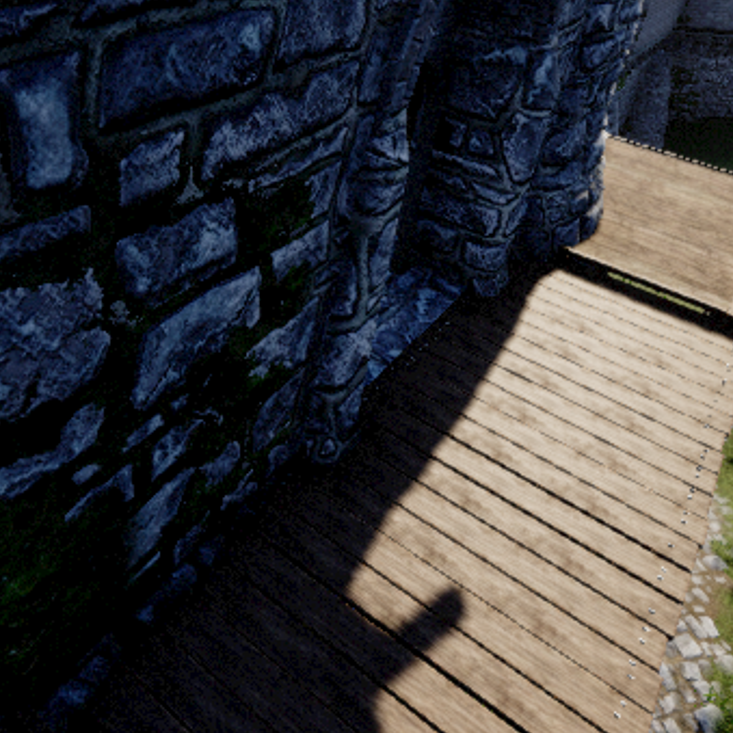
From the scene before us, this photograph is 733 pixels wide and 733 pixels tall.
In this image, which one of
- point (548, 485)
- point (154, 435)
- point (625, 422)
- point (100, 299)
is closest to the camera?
point (100, 299)

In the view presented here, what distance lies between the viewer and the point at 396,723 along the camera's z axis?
4.62 metres

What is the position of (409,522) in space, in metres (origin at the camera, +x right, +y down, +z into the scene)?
(0.31, 1.16, 5.74)

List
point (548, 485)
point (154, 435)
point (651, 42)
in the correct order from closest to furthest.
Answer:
point (154, 435) → point (548, 485) → point (651, 42)

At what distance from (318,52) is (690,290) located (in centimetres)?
696

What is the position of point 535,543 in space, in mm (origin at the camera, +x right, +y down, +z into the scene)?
(1269, 1310, 5812)

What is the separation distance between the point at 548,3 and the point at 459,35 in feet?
3.20

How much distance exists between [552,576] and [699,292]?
4973 mm

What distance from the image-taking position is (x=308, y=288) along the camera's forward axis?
469cm

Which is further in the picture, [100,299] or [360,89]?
[360,89]

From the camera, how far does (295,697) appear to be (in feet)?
15.1

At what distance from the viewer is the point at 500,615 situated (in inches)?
208

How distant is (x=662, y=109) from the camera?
109ft

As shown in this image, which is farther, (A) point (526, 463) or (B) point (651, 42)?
(B) point (651, 42)

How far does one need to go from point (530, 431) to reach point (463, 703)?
2643 mm

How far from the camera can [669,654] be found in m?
11.9

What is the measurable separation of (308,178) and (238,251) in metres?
0.66

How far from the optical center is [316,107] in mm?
3710

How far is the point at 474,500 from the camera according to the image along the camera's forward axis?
6022 mm

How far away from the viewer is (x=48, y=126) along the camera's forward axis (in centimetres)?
228

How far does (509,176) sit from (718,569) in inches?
358

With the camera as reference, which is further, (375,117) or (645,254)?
(645,254)

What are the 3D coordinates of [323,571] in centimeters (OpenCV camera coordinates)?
(-34, 143, 527)
